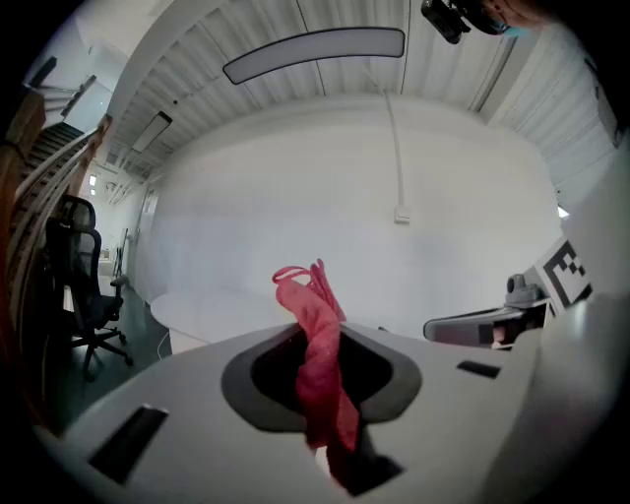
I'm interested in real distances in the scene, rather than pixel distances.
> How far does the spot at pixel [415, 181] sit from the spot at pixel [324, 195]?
585 millimetres.
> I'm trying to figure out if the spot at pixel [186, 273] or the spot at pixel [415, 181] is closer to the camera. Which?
The spot at pixel [415, 181].
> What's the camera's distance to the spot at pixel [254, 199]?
1017 millimetres.
